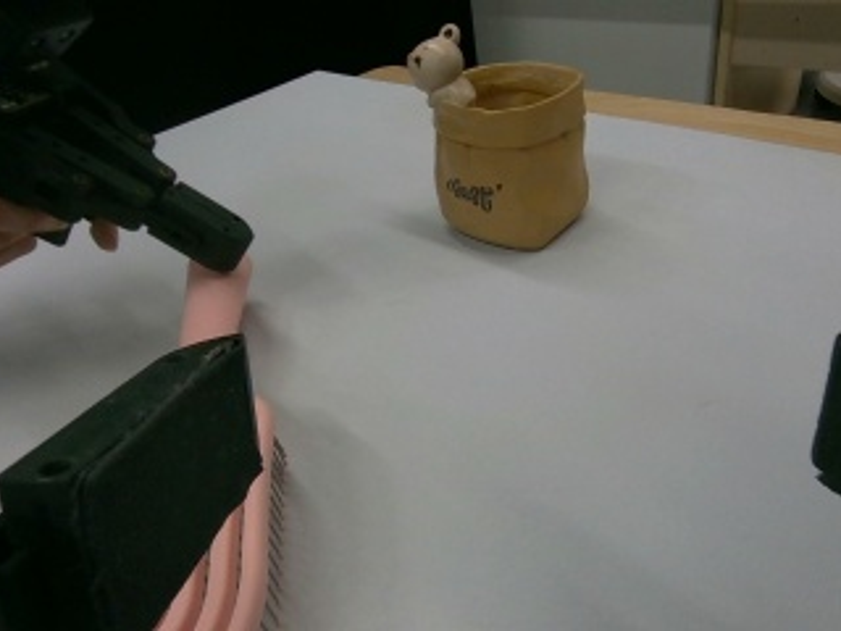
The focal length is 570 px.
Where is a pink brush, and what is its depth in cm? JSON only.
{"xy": [222, 603], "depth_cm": 15.8}
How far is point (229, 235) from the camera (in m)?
0.255
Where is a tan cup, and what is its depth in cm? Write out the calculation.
Pixel: (508, 169)
Opposite edges: (437, 156), (582, 156)
Apparent span = 582 - 437 = 145 px
Physical span ≈ 7.4 cm
Distance from the camera = focal length · physical span / apparent span = 570 · 7.4 / 145 = 29.1 cm
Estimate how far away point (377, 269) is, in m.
0.314
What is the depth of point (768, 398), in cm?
20.6
